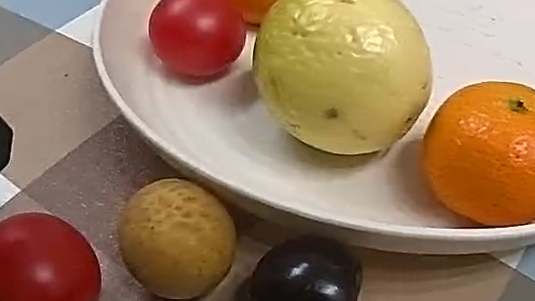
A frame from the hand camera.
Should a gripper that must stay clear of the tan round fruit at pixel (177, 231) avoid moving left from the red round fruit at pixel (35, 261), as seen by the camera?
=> no
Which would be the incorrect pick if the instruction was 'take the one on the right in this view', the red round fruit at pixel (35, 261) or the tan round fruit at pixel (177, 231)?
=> the red round fruit
